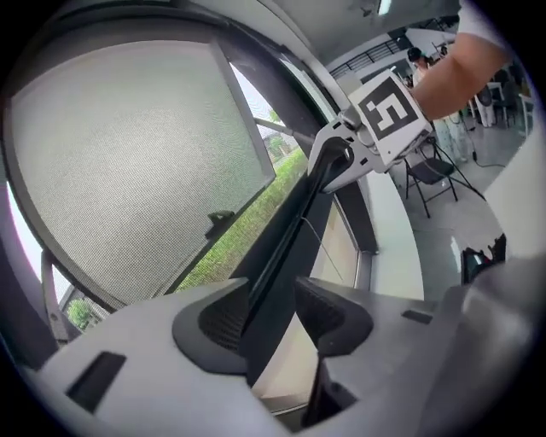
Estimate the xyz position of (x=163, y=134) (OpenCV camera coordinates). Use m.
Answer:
(-0.310, -0.238, 0.264)

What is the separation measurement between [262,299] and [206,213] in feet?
1.177

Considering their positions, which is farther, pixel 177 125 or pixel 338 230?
pixel 338 230

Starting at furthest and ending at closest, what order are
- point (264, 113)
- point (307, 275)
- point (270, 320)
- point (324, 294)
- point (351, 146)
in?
point (264, 113) > point (307, 275) > point (351, 146) > point (270, 320) > point (324, 294)

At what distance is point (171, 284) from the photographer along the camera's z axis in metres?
0.280

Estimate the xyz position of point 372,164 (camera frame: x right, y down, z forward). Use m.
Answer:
(0.138, -0.073, 0.143)

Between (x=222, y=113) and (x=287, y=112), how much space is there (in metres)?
0.264

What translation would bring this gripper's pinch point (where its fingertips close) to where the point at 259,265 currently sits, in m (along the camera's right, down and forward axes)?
(-0.021, -0.001, 0.027)

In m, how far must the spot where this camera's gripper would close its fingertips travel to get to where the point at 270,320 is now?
0.071

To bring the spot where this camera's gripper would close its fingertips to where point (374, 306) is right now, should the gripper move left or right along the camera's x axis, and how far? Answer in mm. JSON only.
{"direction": "right", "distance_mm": 39}

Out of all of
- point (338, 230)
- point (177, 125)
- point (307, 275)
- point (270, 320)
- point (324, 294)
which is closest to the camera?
point (324, 294)

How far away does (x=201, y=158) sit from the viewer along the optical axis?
0.375m

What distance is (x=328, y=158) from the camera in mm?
225

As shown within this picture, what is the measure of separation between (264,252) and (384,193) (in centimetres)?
140.3

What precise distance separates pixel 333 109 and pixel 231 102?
1830 millimetres

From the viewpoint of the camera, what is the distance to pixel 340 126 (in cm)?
15.5

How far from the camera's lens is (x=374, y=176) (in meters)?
1.256

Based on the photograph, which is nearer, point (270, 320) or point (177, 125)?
point (270, 320)

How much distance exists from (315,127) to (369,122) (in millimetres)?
407

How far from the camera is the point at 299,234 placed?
18.5 centimetres

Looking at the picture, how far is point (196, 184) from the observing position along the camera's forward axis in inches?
14.58

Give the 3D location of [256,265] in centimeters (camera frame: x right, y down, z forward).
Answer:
(-1.7, 5.1, 13.3)

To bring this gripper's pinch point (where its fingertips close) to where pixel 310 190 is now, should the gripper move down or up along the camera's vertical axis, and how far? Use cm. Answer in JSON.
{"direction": "up", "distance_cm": 10.6}

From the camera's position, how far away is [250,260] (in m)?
0.132

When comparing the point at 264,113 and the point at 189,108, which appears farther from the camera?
the point at 264,113

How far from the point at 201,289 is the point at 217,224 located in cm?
38.5

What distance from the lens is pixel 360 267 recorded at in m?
0.670
